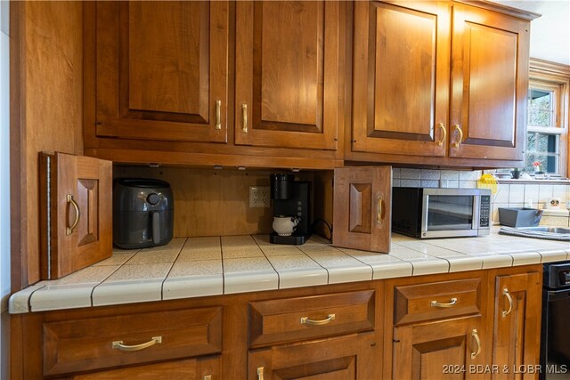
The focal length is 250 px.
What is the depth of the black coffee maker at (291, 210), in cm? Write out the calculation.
Edges: (290, 173), (289, 244)
Physical size ≈ 35.6 cm
Apparent size = √((290 - 289)² + (244 - 173)²) = 71 px
Depth = focal length · physical size / apparent size = 250 · 35.6 / 71 = 125.4 cm
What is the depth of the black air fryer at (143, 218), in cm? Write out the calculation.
Edges: (142, 177), (142, 248)
Physical size ≈ 28.9 cm
Apparent size = 248 - 177 = 71 px
Depth = focal length · physical size / apparent size = 250 · 28.9 / 71 = 101.8 cm
